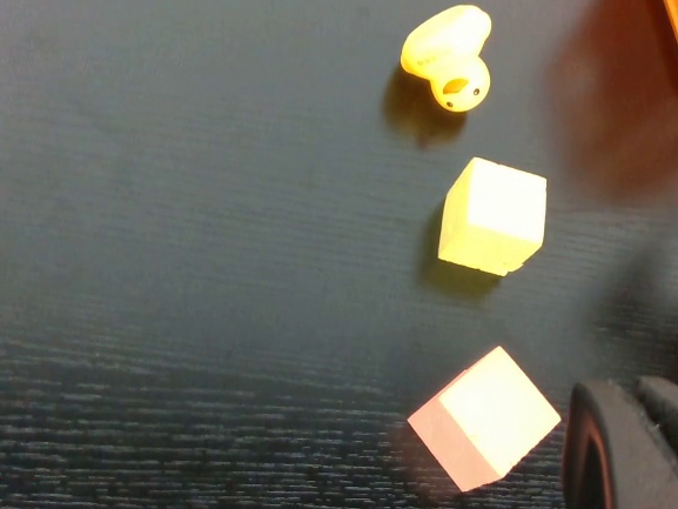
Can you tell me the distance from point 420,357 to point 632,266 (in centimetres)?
13.4

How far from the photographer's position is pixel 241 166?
34.3 centimetres

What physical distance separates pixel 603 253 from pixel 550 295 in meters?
0.044

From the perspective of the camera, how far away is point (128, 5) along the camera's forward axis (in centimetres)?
37.3

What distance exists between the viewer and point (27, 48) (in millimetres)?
346

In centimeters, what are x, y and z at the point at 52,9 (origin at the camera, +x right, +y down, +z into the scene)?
(-14.3, -12.2, 36.0)

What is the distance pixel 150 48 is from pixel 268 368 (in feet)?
0.583

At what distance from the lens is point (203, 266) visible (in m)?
0.314

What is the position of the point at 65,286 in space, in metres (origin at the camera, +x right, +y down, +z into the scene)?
(-0.113, 0.013, 0.296)

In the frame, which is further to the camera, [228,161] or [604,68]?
[604,68]

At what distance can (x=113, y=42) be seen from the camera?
0.359 meters

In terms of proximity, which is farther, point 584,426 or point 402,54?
point 402,54

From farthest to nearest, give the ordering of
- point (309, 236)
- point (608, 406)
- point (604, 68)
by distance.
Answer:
point (604, 68)
point (309, 236)
point (608, 406)

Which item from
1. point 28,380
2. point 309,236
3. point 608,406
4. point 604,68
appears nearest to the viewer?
point 608,406

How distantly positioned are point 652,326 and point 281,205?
0.637ft

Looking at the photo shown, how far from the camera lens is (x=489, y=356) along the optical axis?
28.4cm

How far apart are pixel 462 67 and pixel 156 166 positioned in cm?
16.1

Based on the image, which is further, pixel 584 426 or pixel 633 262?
pixel 633 262

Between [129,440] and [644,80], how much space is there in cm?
36.3

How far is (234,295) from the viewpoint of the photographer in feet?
1.021

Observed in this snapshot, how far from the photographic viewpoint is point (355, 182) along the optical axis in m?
0.354

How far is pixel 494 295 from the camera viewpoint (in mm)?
342

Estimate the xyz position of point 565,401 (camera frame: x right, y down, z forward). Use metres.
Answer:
(0.104, 0.067, 0.325)
